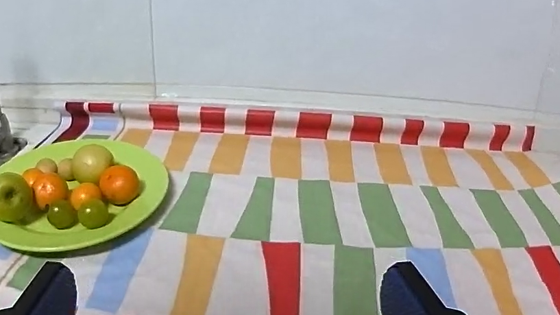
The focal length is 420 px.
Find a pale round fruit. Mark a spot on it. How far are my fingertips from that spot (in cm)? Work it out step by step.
Where the fingertips would meet: pixel (231, 261), depth: about 12.9 cm
Pale round fruit: pixel (90, 160), depth: about 43.9 cm
Ahead = object depth - fingertip depth = 43.9 - 12.9 = 31.0 cm
Right of the fingertips: about -14.9 cm
Down from the fingertips: about -2.0 cm
Straight-line distance = sqrt(ahead^2 + right^2 + down^2) = sqrt(31.0^2 + (-14.9)^2 + (-2.0)^2) = 34.5 cm
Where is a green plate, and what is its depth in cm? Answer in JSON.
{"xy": [25, 237], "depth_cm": 35.7}
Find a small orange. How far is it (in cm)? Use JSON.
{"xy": [120, 185], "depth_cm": 41.6}
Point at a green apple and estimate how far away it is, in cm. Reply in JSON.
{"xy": [10, 200], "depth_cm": 37.0}
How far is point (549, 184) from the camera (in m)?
0.439
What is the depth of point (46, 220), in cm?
40.3
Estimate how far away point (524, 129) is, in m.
0.527
